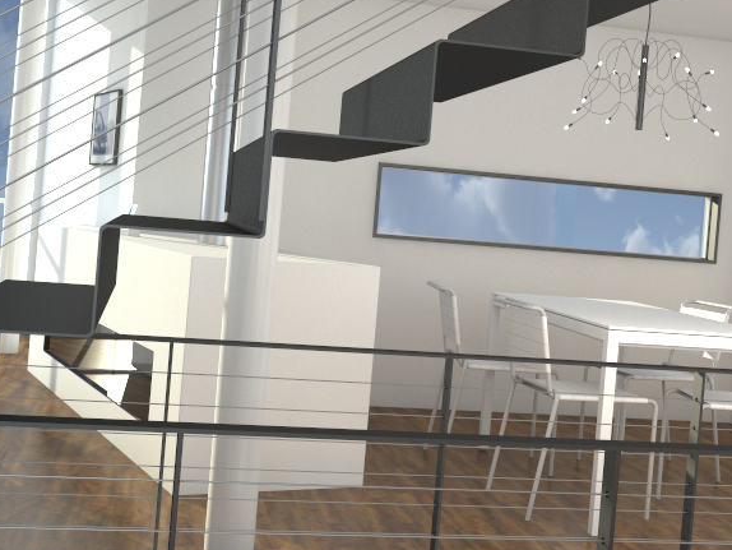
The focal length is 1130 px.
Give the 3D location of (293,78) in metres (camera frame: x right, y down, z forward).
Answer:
(-0.38, -1.04, 5.98)

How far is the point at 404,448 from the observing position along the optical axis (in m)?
5.13

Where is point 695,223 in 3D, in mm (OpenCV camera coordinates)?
(1924, -298, 6549)

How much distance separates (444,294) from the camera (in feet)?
16.1

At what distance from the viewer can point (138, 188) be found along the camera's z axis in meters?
5.87

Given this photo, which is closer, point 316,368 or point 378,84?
point 378,84

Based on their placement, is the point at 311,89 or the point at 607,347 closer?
the point at 607,347

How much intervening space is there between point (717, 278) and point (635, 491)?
226cm

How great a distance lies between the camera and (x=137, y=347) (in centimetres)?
455

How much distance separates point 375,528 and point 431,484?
73cm

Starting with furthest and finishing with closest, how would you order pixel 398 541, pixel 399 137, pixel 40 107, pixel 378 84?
pixel 40 107
pixel 398 541
pixel 378 84
pixel 399 137

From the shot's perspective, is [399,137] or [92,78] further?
[92,78]

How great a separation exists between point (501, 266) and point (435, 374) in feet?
2.30

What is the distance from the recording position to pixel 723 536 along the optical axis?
13.3 ft

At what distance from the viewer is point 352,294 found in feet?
14.0

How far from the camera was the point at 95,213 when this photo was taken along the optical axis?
657 cm

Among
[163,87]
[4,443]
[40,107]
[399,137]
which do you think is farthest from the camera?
[40,107]

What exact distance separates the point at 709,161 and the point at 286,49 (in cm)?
383

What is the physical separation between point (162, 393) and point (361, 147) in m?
2.43

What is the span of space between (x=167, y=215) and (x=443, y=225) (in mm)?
1507

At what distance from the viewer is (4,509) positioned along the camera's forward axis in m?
3.70

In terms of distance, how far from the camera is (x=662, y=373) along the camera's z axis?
196 inches

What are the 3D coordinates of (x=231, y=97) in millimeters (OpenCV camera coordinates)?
(-605, -799, 5074)
